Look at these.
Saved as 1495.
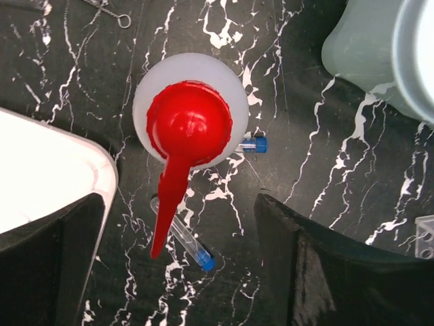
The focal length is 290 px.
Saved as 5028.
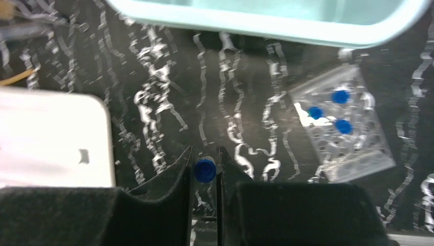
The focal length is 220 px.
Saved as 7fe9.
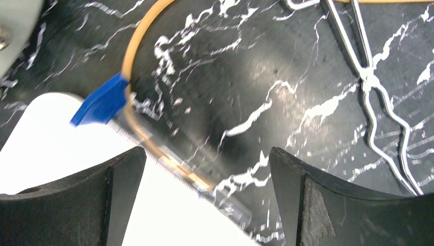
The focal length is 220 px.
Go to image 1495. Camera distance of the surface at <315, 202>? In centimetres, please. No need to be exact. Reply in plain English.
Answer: It's 27 cm away.
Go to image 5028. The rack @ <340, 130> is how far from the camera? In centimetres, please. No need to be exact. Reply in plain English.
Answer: 30 cm from the camera.
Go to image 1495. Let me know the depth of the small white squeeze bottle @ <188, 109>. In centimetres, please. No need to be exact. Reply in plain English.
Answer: 10 cm or so.
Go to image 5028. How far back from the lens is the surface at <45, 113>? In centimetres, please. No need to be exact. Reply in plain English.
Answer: That's 37 cm.
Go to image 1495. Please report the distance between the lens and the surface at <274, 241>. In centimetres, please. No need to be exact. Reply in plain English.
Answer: The depth is 12 cm.
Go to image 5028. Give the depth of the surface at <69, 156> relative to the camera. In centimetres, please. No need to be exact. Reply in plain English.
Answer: Its depth is about 38 cm.
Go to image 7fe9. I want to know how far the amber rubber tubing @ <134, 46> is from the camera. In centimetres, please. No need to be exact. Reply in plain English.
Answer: Close to 19 cm.
